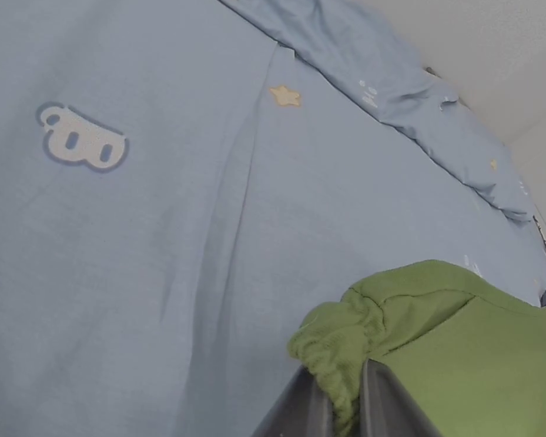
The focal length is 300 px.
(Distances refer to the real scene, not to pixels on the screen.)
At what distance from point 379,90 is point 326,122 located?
0.159 metres

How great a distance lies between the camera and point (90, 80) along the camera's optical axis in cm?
16.6

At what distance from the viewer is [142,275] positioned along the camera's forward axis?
131 millimetres

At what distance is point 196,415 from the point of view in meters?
0.111

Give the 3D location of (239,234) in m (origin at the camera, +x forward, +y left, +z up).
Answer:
(0.172, 0.019, -0.009)

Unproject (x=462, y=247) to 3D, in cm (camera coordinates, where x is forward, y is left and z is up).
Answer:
(34.4, -24.2, -4.1)

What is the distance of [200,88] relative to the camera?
0.219 meters

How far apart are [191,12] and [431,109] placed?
1.319 ft

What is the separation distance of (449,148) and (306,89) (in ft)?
1.033

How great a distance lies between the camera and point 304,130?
0.272m

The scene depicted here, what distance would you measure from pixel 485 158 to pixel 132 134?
0.638 metres

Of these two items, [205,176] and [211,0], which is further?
[211,0]

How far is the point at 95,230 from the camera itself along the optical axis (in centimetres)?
12.9

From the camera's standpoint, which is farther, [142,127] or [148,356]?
[142,127]

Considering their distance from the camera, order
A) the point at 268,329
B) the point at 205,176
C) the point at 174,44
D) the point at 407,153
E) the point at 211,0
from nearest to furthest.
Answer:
the point at 268,329
the point at 205,176
the point at 174,44
the point at 211,0
the point at 407,153

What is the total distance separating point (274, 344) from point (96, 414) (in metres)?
0.084

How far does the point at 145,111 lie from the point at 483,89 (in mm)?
1782

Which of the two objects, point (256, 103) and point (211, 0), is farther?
point (211, 0)

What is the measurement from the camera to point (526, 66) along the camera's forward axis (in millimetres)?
1114

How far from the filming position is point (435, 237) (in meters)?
0.311

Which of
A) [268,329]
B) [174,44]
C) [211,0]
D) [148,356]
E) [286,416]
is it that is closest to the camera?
[286,416]

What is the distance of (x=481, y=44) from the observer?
1.139 m

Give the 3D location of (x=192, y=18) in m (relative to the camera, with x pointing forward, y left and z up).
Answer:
(0.265, 0.086, 0.190)
